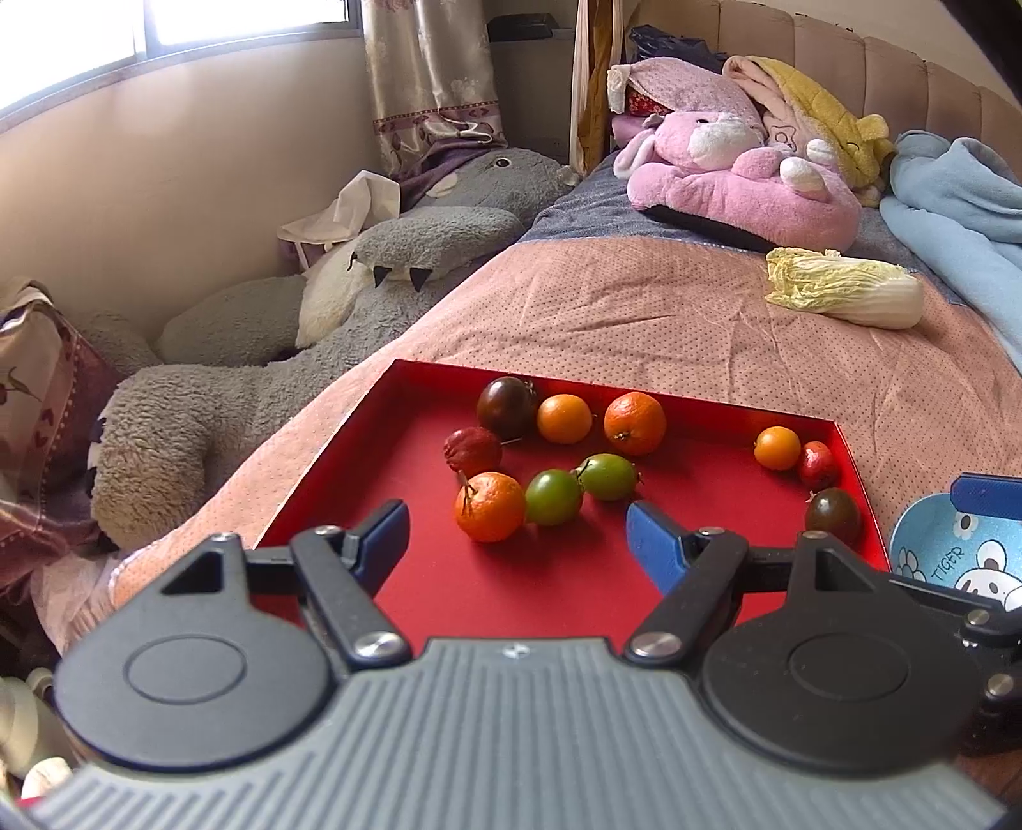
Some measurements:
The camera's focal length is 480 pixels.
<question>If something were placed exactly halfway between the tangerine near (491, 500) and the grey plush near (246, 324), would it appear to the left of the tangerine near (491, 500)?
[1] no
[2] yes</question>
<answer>2</answer>
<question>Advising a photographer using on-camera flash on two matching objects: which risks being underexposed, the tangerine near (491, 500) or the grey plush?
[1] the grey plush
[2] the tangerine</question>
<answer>1</answer>
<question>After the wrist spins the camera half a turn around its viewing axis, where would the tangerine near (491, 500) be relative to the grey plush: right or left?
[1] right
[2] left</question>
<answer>2</answer>
